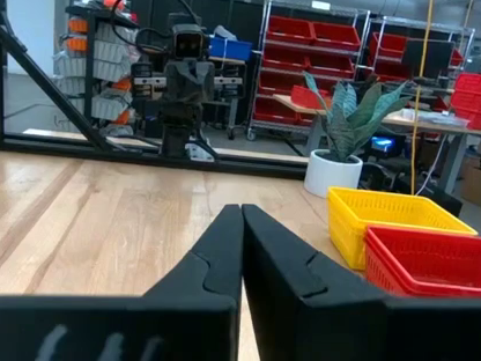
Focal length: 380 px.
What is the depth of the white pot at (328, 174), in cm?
67.2
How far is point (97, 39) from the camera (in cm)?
256.7
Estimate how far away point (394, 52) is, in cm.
443.2
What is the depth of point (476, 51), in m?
4.768
